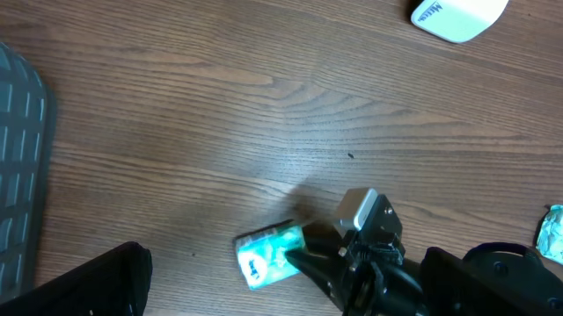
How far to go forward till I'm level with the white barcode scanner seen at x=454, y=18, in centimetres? 31.3 cm
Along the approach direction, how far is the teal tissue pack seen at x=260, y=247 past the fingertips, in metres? 0.163 m
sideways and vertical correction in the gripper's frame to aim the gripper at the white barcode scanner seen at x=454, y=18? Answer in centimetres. Right by 20.8 cm, up by 7.4 cm
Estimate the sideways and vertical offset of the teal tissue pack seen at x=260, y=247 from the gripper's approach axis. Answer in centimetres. Left by 2.3 cm, down by 14.8 cm
